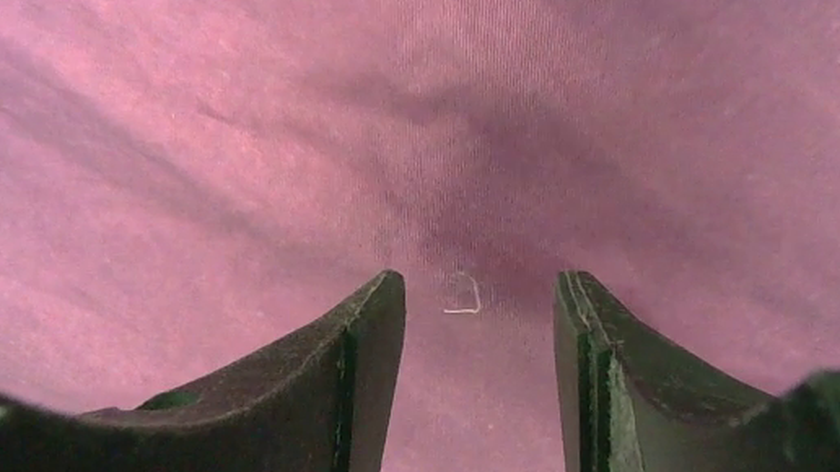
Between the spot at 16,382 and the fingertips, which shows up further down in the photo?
the spot at 16,382

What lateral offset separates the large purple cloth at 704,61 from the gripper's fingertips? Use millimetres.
51 right

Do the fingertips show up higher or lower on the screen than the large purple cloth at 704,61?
lower

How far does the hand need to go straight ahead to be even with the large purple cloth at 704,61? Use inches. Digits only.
1.3

